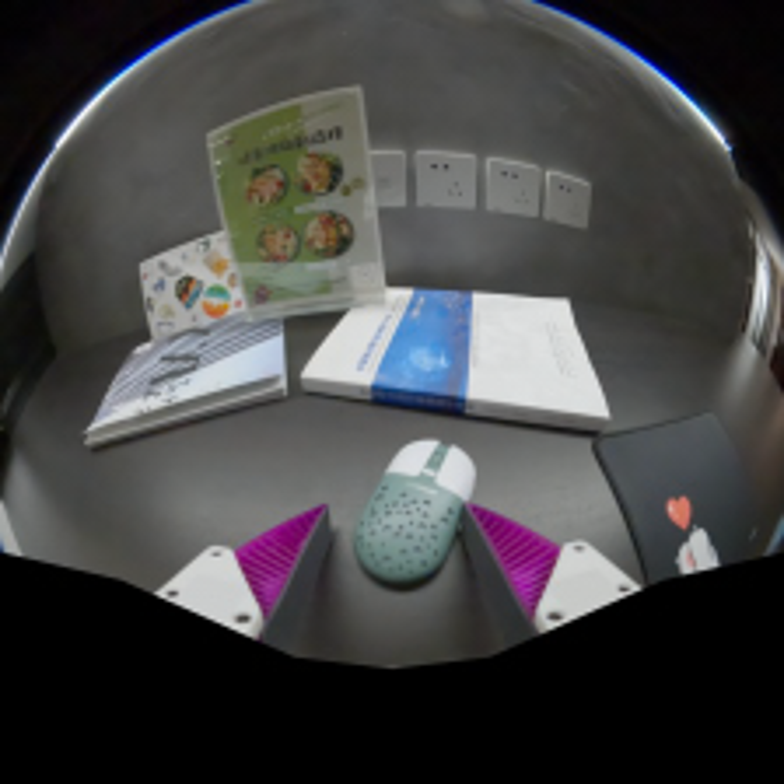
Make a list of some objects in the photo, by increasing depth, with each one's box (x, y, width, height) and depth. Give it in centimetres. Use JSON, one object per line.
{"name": "white wall socket", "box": [158, 546, 104, 91], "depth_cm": 7.1}
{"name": "green and white computer mouse", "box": [354, 441, 122, 143], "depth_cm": 14.8}
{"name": "green menu in clear stand", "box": [206, 88, 179, 230], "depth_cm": 29.6}
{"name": "white and blue book", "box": [301, 287, 308, 143], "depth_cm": 30.8}
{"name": "gray paperback book", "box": [84, 315, 203, 133], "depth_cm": 32.9}
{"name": "white wall socket", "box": [371, 150, 35, 56], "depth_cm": 34.4}
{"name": "white wall socket", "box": [542, 172, 50, 56], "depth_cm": 35.2}
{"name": "white wall socket", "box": [486, 158, 56, 59], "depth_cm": 35.5}
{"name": "white wall socket", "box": [416, 150, 60, 60], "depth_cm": 35.7}
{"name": "white patterned card", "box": [140, 231, 105, 109], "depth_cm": 40.7}

